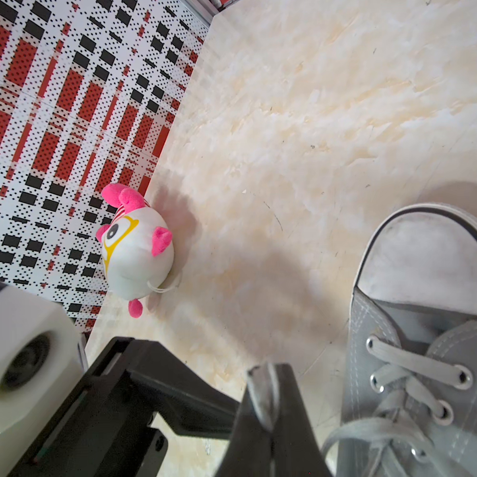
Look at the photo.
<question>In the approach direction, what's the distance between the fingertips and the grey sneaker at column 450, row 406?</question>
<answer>It's 1.0 centimeters.</answer>
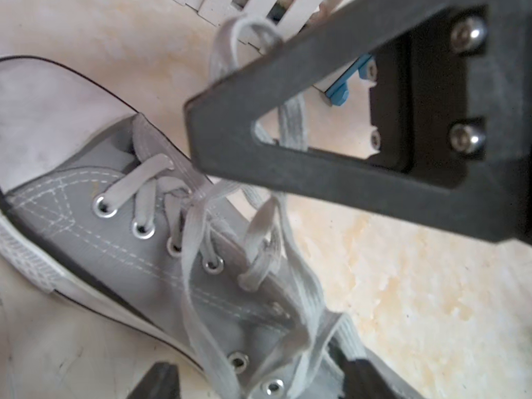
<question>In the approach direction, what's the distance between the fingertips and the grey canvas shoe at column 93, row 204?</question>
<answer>It's 5.4 centimeters.</answer>
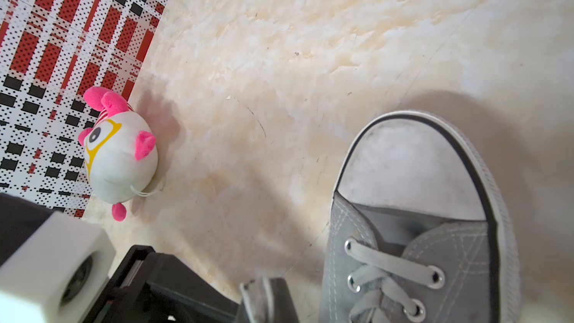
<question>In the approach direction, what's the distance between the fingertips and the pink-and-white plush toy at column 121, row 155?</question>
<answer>It's 23.3 centimeters.</answer>
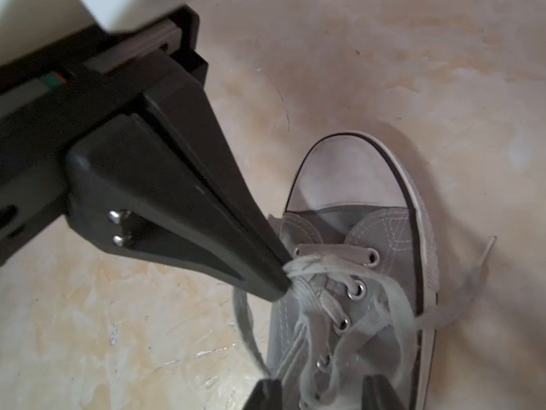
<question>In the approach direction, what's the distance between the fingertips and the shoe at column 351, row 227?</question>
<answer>It's 9.0 centimeters.</answer>
